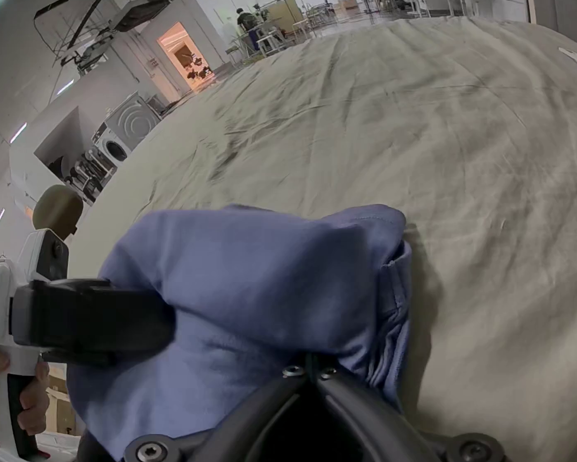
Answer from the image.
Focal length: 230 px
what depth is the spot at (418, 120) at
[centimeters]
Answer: 16.9 cm.
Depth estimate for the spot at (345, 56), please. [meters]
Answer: 0.372 m.
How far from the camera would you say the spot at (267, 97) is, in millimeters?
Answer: 364 mm.
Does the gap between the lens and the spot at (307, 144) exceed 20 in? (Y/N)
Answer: N.
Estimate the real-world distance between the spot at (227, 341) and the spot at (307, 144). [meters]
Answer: 0.178 m.
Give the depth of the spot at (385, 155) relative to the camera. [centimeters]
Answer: 15.9 cm.
